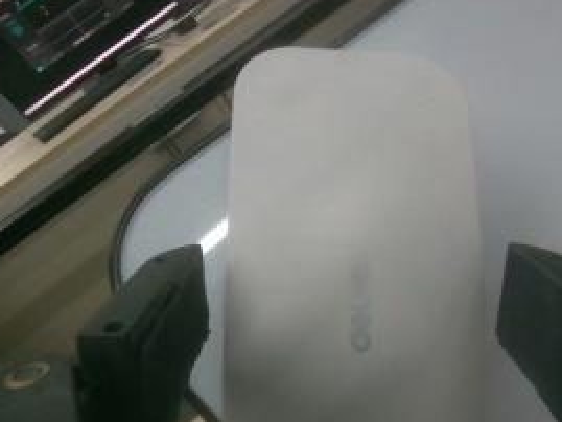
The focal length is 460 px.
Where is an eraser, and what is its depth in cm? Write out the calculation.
Position in the image: (347, 255)
Endpoints: (226, 271), (481, 271)
Span in the image = 481 - 226 = 255 px
Actual span ≈ 5.3 cm
Distance = focal length · actual span / span in the image = 460 · 5.3 / 255 = 9.6 cm
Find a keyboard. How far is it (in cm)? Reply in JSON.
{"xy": [99, 95], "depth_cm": 141.6}
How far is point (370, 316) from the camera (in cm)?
9.3
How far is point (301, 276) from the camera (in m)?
0.09
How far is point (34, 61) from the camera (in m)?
1.54
